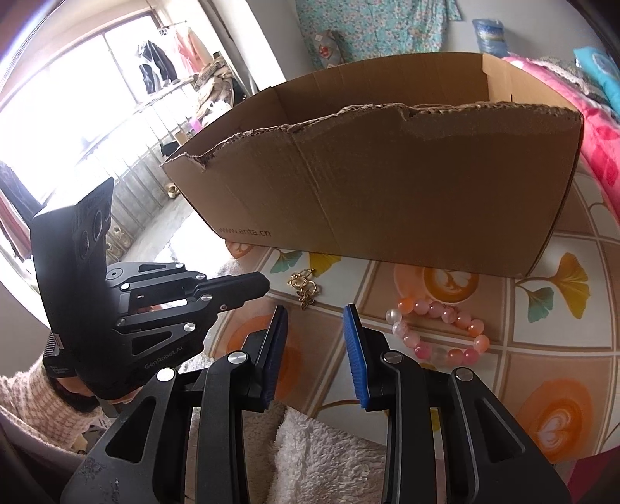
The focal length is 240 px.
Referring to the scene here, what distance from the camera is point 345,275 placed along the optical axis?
17.0 centimetres

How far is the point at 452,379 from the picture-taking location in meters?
0.063

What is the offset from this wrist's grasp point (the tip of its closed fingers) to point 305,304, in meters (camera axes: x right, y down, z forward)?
(-0.009, -0.001, 0.036)

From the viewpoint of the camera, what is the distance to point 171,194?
197.4 cm

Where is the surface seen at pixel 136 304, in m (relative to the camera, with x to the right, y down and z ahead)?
(-0.129, 0.036, 0.133)

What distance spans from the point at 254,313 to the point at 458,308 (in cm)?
14.5

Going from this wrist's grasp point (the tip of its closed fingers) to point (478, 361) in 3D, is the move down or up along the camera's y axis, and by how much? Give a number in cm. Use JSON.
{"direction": "down", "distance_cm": 2.2}

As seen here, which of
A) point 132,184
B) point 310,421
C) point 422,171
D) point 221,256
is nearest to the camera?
point 422,171

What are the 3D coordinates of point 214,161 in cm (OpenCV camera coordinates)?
(-7.0, -6.4, 14.3)

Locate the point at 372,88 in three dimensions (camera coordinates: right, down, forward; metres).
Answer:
(0.069, -0.209, 0.240)

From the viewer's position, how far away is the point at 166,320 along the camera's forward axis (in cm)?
11.7

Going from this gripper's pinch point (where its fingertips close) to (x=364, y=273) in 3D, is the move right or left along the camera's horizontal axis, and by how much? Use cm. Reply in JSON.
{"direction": "right", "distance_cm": 3.2}

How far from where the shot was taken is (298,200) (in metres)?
0.146

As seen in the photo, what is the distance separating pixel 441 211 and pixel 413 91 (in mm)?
214

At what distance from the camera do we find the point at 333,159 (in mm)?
109

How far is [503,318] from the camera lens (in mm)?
106

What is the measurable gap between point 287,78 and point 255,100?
161.1 centimetres

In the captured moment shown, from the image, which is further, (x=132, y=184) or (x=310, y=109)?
(x=132, y=184)

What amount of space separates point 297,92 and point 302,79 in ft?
0.076

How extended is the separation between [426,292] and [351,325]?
67 millimetres

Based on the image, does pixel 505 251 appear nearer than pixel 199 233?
Yes

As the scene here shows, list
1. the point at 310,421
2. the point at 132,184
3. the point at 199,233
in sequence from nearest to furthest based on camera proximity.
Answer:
1. the point at 310,421
2. the point at 199,233
3. the point at 132,184

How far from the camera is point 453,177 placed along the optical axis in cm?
8.8

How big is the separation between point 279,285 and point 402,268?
94 millimetres

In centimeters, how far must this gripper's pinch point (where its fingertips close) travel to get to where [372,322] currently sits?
3.5

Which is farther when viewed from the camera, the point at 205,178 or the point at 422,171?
the point at 205,178

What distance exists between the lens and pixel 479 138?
0.223 feet
